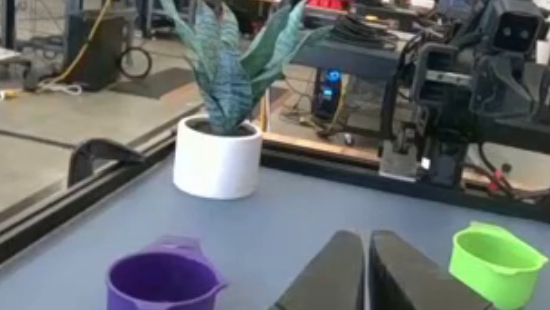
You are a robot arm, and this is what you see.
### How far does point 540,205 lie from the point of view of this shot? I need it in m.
Estimated at 0.729 meters.

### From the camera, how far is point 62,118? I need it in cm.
About 366.1 centimeters.

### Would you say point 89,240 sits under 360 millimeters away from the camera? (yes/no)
no

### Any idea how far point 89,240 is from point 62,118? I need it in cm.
Roughly 334.8 centimeters.

